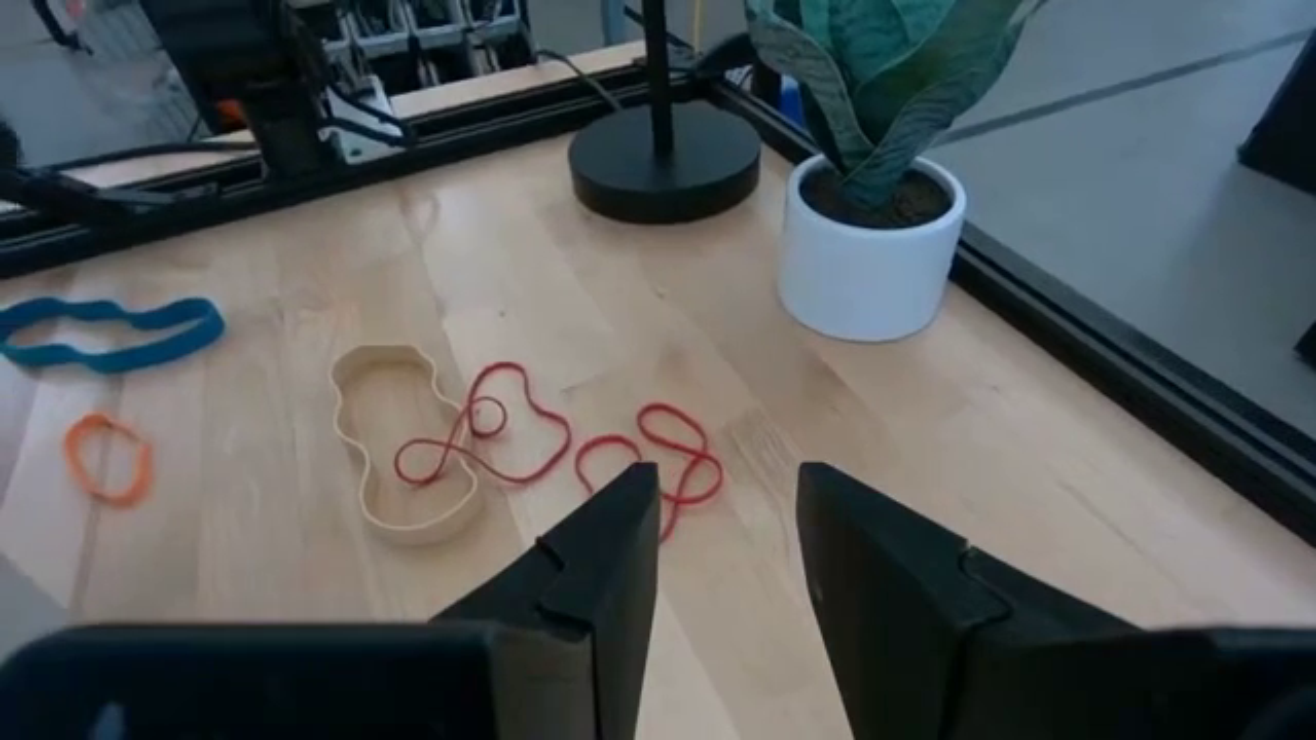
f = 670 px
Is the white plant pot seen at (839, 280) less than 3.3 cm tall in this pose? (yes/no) No
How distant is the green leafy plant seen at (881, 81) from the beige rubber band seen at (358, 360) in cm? 32.0 cm
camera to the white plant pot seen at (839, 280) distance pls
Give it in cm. 36.1 cm
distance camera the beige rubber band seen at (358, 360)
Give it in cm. 39.4 cm
